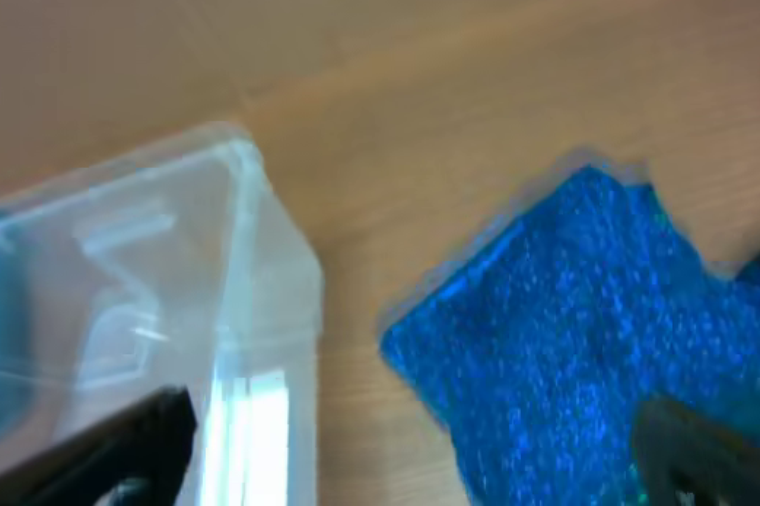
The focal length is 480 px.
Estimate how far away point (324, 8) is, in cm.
55.0
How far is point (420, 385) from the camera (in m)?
0.328
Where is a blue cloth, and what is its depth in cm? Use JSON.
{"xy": [579, 322], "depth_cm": 31.4}
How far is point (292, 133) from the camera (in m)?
0.524
